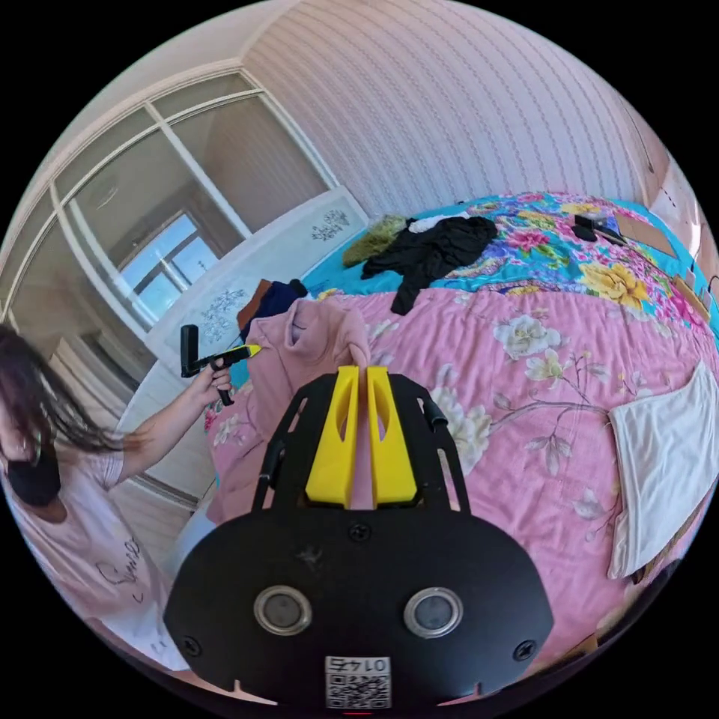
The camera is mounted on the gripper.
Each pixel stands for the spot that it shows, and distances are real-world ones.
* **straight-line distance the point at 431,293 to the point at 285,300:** 46.0 cm
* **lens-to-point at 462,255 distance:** 54.8 cm
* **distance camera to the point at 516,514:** 16.6 cm
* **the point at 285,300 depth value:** 65.8 cm
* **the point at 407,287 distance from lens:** 57.8 cm
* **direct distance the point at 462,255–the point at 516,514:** 65.4 cm
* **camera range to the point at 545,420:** 20.7 cm
